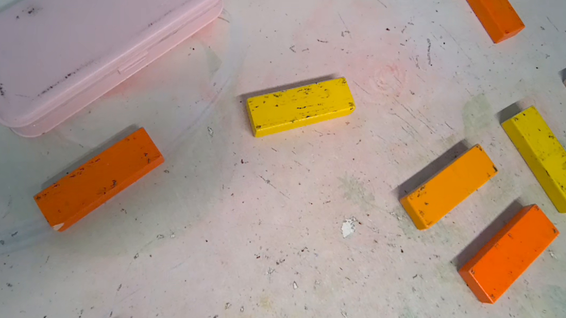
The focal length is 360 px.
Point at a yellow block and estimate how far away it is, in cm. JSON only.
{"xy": [546, 156], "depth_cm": 31.5}
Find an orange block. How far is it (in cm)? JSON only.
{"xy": [500, 263], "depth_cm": 28.4}
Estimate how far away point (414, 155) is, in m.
0.32
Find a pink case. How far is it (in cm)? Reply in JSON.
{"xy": [57, 48], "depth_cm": 27.0}
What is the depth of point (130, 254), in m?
0.26
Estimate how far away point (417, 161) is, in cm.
31.3
